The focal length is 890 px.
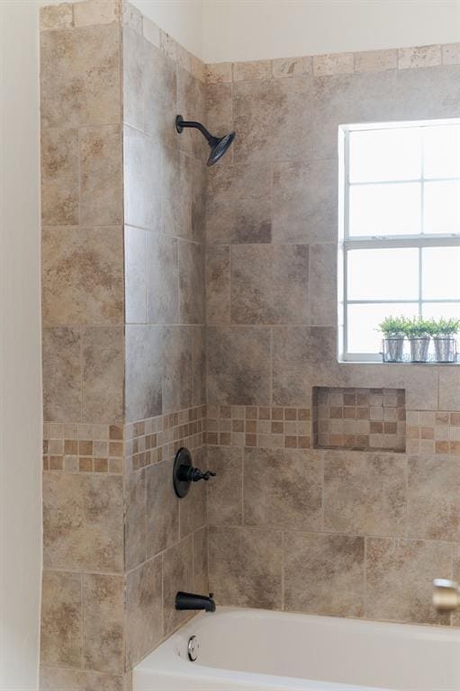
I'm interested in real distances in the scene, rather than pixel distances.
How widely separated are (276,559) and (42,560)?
1.02 m

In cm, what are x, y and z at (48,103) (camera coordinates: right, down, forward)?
(-58, -78, 285)

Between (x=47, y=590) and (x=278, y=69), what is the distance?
2119 millimetres

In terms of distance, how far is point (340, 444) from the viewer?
3.49 m

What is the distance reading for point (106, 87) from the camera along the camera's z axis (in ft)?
9.19

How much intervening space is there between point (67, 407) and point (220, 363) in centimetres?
86

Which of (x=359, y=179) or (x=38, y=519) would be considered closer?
(x=38, y=519)

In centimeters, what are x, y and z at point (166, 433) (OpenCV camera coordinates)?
(-23, 31, 314)

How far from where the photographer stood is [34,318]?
2.84 meters

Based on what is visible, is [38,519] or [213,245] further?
[213,245]

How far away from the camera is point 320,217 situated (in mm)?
3451

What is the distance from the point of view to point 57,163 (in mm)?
2855

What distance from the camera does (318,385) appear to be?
3449 millimetres

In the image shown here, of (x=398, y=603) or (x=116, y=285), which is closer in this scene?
(x=116, y=285)

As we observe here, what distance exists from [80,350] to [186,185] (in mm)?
866

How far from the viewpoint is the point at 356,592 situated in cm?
341

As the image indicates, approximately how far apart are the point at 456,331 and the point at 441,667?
1229mm

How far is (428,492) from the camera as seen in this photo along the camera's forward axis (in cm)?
333

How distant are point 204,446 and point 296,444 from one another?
0.38 metres

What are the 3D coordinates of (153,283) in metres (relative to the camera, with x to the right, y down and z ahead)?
(-0.26, -0.21, 3.04)

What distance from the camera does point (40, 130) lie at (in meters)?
2.86
